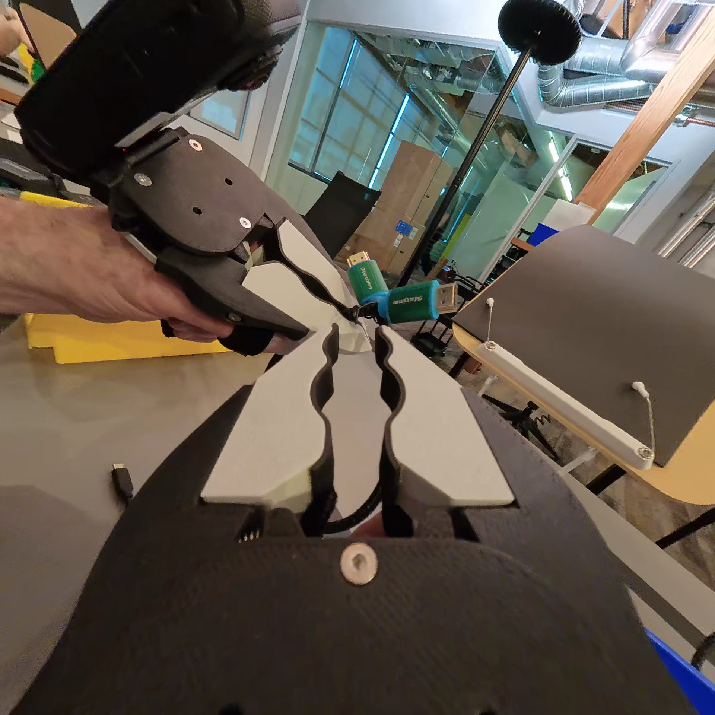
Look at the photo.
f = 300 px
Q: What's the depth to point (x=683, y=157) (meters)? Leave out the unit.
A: 2.8
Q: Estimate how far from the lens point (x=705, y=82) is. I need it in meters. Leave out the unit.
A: 2.0
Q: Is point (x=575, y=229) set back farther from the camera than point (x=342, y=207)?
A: no
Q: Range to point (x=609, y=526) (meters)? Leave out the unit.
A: 0.5
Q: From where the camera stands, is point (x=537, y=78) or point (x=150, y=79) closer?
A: point (x=150, y=79)
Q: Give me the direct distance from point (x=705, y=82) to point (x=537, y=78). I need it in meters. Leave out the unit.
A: 1.5
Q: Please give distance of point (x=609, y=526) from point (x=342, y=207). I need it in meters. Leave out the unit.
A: 1.3
